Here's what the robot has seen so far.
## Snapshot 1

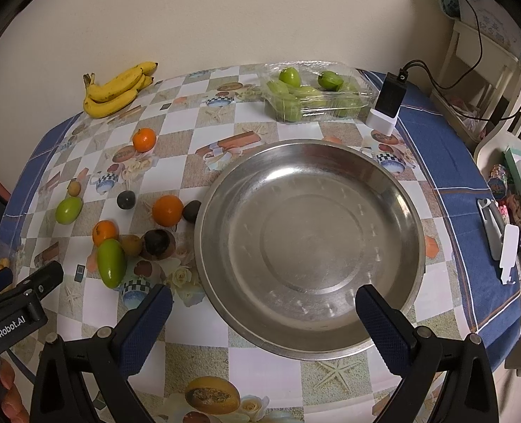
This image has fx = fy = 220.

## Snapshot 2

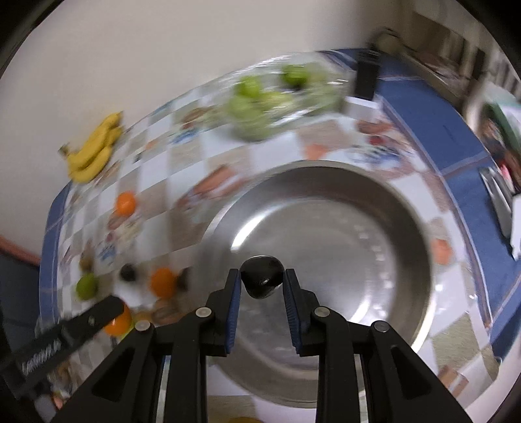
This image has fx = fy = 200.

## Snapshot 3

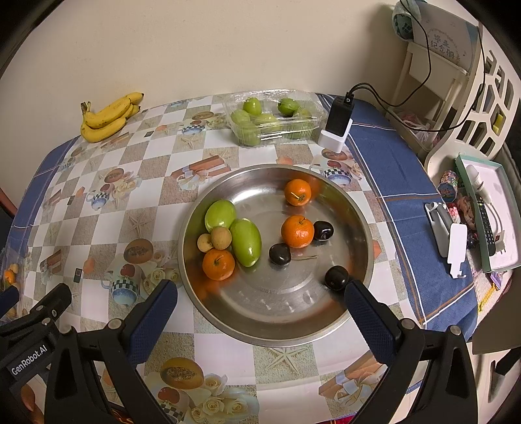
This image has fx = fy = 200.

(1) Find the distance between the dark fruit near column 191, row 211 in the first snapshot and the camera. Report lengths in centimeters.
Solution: Measured from the camera, the dark fruit near column 191, row 211 in the first snapshot is 22.7 centimetres away.
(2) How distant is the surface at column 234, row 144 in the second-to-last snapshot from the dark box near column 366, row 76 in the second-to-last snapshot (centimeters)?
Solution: A straight line from the dark box near column 366, row 76 in the second-to-last snapshot to the surface at column 234, row 144 in the second-to-last snapshot would be 20.8 centimetres long.
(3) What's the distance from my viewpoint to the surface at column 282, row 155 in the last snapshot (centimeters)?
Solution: The surface at column 282, row 155 in the last snapshot sits 34.1 centimetres from the camera.
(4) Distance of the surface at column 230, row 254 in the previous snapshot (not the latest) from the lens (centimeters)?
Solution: The surface at column 230, row 254 in the previous snapshot (not the latest) appears at a camera distance of 20.9 centimetres.
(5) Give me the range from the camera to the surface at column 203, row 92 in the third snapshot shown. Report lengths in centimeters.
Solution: In camera coordinates, the surface at column 203, row 92 in the third snapshot shown has a depth of 46.4 centimetres.
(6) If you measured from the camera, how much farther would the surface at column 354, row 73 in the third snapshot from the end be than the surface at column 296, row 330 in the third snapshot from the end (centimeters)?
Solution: The surface at column 354, row 73 in the third snapshot from the end is farther from the camera than the surface at column 296, row 330 in the third snapshot from the end by 16.5 centimetres.
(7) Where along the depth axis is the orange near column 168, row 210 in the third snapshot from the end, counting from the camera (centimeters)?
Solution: From the look of it, the orange near column 168, row 210 in the third snapshot from the end is 21.9 centimetres from the camera.
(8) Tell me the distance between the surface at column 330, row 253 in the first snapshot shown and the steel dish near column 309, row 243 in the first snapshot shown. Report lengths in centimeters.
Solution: The vector from the surface at column 330, row 253 in the first snapshot shown to the steel dish near column 309, row 243 in the first snapshot shown has a length of 2.5 centimetres.
